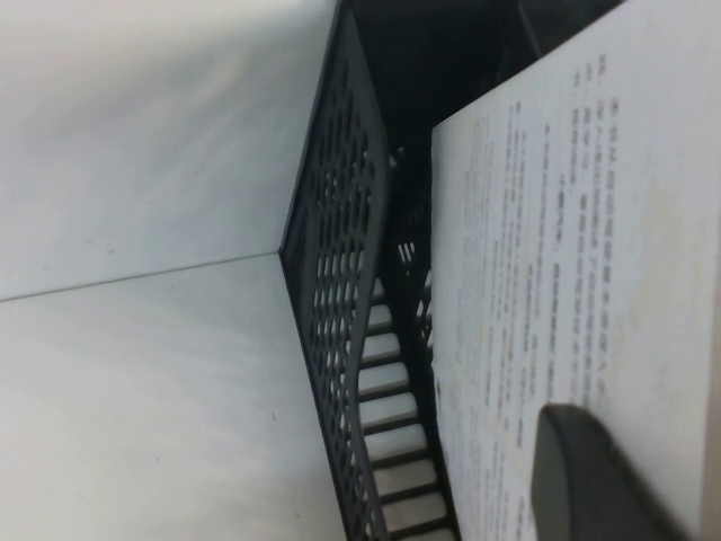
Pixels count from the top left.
(1) what is distance of the spot at pixel (43, 123) to the camera
a. 21.7 centimetres
b. 8.4 centimetres
c. 13.5 centimetres
d. 34.8 centimetres
Solution: d
(2) what is distance of the spot at pixel (46, 417) to the camera
a. 47.8 centimetres
b. 76.7 centimetres
Solution: a
(3) what is distance of the spot at pixel (73, 260) to the camera
a. 48.3 centimetres
b. 98.9 centimetres
Solution: a
